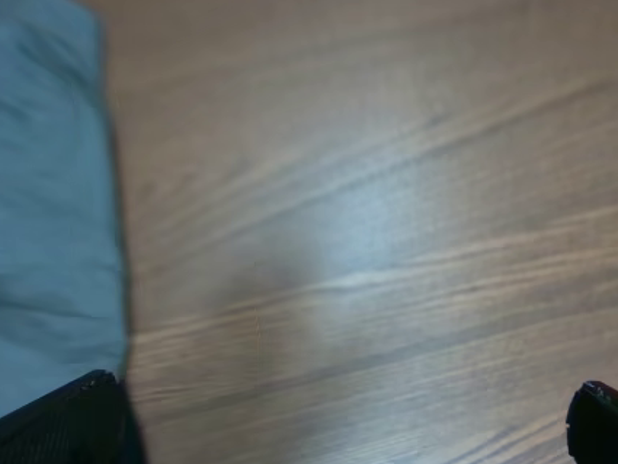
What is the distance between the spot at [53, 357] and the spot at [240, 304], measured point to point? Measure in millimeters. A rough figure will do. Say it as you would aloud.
one hundred forty-two millimetres
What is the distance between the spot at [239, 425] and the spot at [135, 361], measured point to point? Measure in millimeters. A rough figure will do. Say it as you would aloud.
one hundred two millimetres
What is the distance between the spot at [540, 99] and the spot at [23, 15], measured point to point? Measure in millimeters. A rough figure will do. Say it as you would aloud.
four hundred fifty-seven millimetres
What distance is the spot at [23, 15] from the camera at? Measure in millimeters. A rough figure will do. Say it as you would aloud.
four hundred six millimetres
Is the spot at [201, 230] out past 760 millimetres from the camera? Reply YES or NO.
NO
